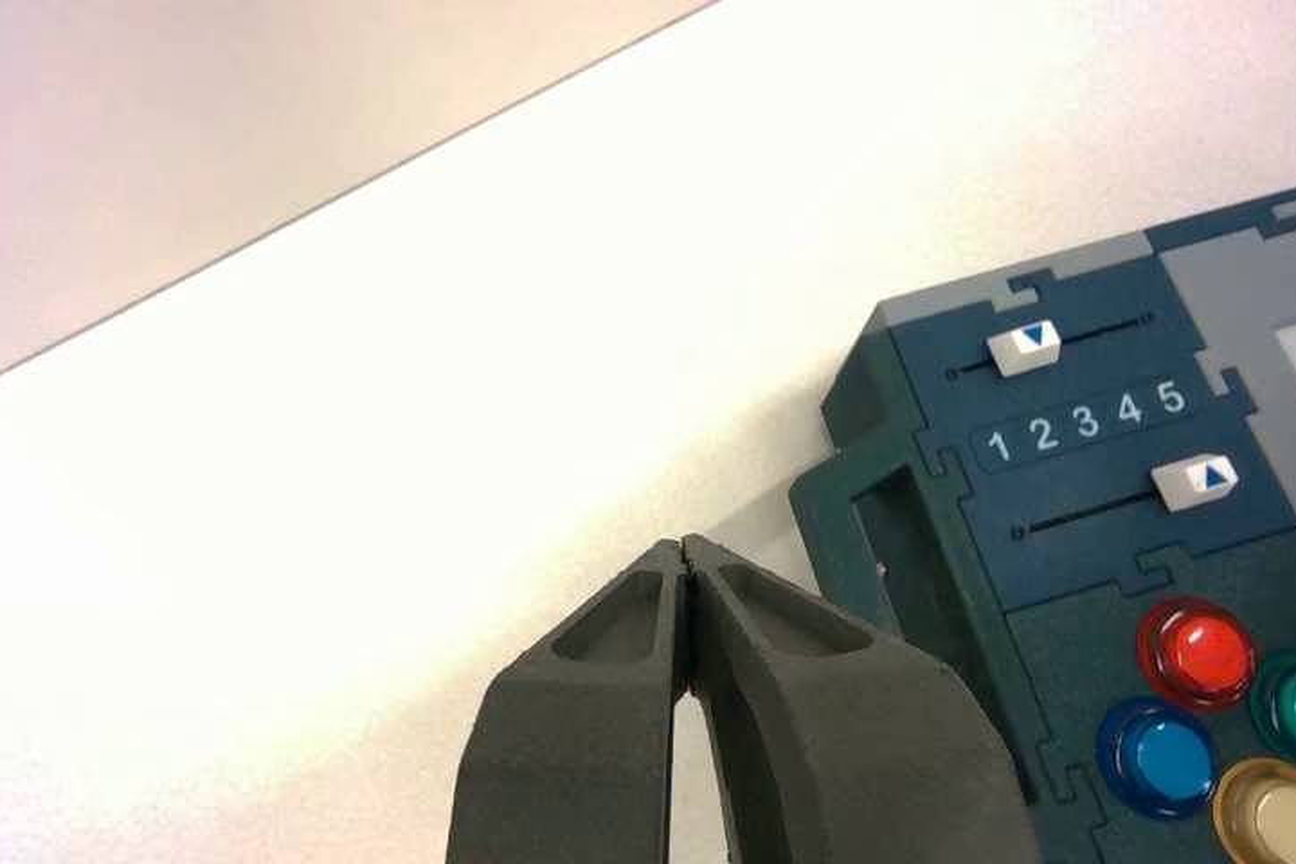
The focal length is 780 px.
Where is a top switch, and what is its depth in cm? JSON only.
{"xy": [1026, 350], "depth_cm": 24.5}
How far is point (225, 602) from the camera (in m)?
0.328
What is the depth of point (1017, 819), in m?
0.070
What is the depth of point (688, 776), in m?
0.303
